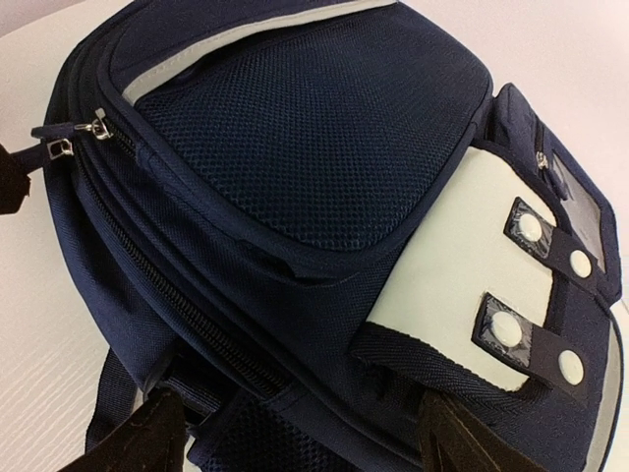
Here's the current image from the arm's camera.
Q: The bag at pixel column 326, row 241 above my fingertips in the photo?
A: Yes.
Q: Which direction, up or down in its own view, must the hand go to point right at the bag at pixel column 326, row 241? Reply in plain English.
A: From the wrist cam's viewpoint, getting the tool on the bag at pixel column 326, row 241 means going up.
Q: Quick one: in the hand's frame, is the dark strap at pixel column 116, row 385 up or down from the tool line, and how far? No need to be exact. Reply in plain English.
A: The up/down move of the end effector in its own frame that lines it up with the dark strap at pixel column 116, row 385 is 3 inches down.
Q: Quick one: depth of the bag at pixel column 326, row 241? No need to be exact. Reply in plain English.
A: Seen from the camera, the bag at pixel column 326, row 241 lies at a depth of 4 inches.
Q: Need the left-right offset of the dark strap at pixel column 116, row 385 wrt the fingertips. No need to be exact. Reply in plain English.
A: For the fingers to line up with the dark strap at pixel column 116, row 385, the hand should shift 5 inches left.
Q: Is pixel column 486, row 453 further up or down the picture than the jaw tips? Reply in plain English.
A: In the picture, pixel column 486, row 453 appears further down.
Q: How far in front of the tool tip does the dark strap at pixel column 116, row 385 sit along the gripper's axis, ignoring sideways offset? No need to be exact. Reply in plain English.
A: The axial distance from the jaws to the dark strap at pixel column 116, row 385 is 2 inches.
